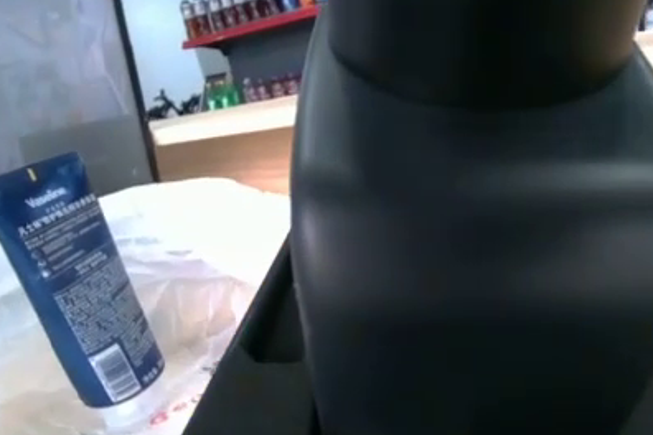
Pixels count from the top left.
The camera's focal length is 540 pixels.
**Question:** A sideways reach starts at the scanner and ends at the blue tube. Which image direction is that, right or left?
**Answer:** left

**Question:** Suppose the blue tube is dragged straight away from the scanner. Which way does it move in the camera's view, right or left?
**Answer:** left

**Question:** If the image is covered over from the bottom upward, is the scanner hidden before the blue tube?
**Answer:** yes

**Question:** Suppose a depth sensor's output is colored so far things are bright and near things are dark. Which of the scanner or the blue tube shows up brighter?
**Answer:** the blue tube

